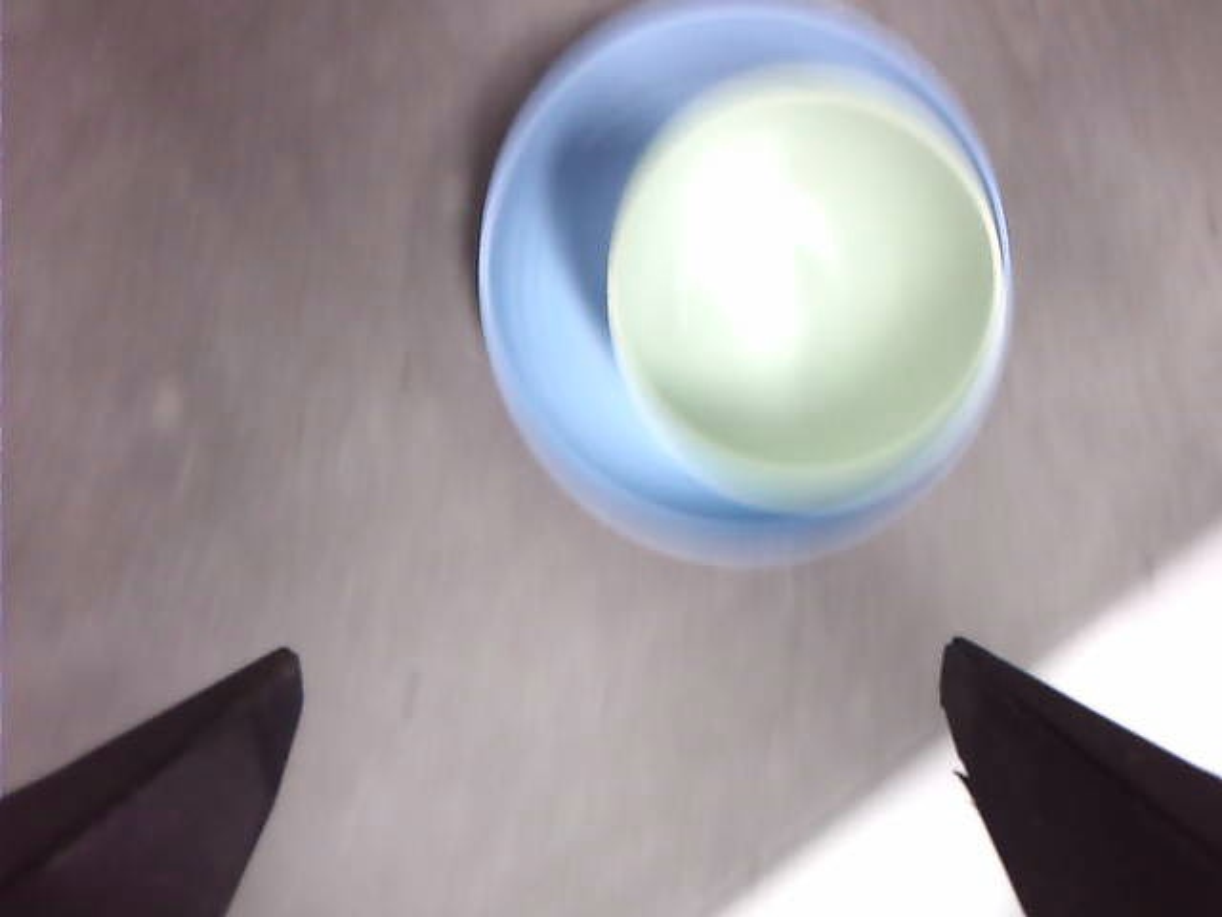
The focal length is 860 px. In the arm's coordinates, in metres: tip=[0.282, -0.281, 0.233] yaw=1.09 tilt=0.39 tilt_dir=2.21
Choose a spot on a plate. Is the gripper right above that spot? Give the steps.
Plate: at (545, 287)
Spot straight below the gripper: (530, 534)
Gap right in the image: about 0.004 m
Gap up in the image: about 0.091 m
Image right, in the arm's axes = (cos(yaw), sin(yaw)) = (cos(1.09), sin(1.09)) = (0.462, 0.887)
Image up, in the arm's axes = (-sin(yaw), cos(yaw)) = (-0.887, 0.462)
Move = gap right * image right + gap up * image up = 0.004 * (0.462, 0.887) + 0.091 * (-0.887, 0.462) = (-0.079, 0.046) m
New position = tip + move = (0.282, -0.281) + (-0.079, 0.046) = (0.203, -0.235) m
Length of the move = sqrt((-0.079)^2 + 0.046^2) = 0.091 m
Lined up (within 0.02 m)? 0.091 >= 0.02, so no
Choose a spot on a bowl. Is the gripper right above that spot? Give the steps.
Bowl: at (806, 279)
Spot straight below the gripper: (530, 534)
Gap right in the image: about 0.105 m
Gap up in the image: about 0.097 m
Image right, in the arm's axes = (cos(yaw), sin(yaw)) = (cos(1.09), sin(1.09)) = (0.462, 0.887)
Image up, in the arm's axes = (-sin(yaw), cos(yaw)) = (-0.887, 0.462)
Move = gap right * image right + gap up * image up = 0.105 * (0.462, 0.887) + 0.097 * (-0.887, 0.462) = (-0.038, 0.138) m
New position = tip + move = (0.282, -0.281) + (-0.038, 0.138) = (0.244, -0.143) m
Length of the move = sqrt((-0.038)^2 + 0.138^2) = 0.143 m
Lined up (within 0.02 m)? 0.143 >= 0.02, so no
